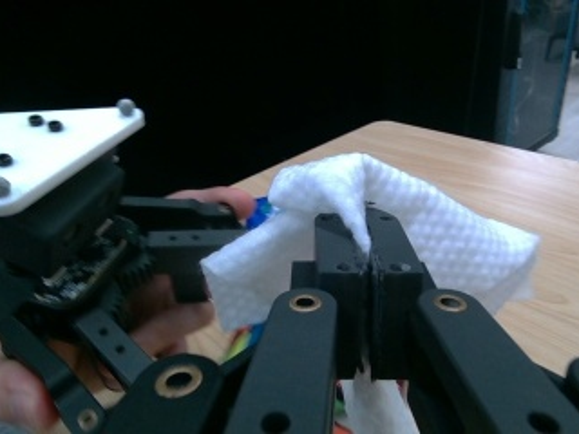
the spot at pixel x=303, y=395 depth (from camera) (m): 0.05
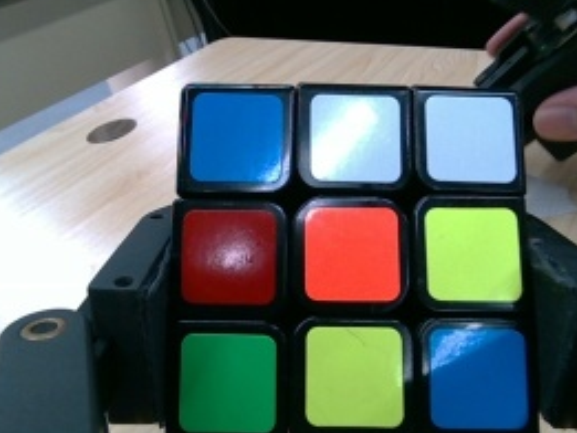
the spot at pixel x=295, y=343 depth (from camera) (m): 0.08
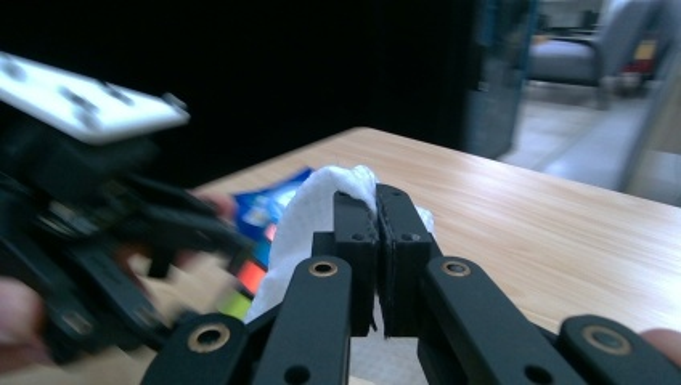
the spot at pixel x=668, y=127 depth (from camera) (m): 1.21
